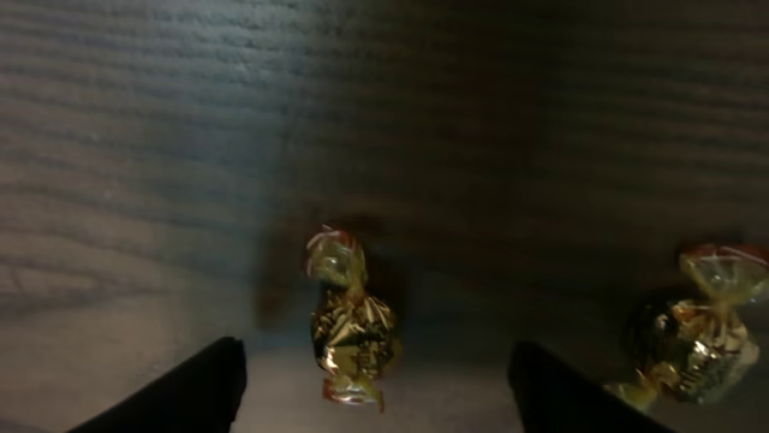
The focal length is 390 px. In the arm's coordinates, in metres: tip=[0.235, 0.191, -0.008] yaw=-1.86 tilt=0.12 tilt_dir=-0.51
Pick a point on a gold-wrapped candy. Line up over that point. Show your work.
Gold-wrapped candy: at (351, 327)
Where the gripper would land: (386, 337)
Gap right in the image: about -0.008 m
Gap up in the image: about 0.006 m
Image right, in the arm's axes = (cos(yaw), sin(yaw)) = (cos(-1.86), sin(-1.86)) = (-0.285, -0.958)
Image up, in the arm's axes = (-sin(yaw), cos(yaw)) = (0.958, -0.285)
Move = gap right * image right + gap up * image up = -0.008 * (-0.285, -0.958) + 0.006 * (0.958, -0.285) = (0.008, 0.006) m
Target = tip + move = (0.235, 0.191) + (0.008, 0.006) = (0.243, 0.197) m
Distance to move = sqrt(0.008^2 + 0.006^2) = 0.010 m
Lined up already (within 0.02 m)? 0.010 < 0.02, so yes
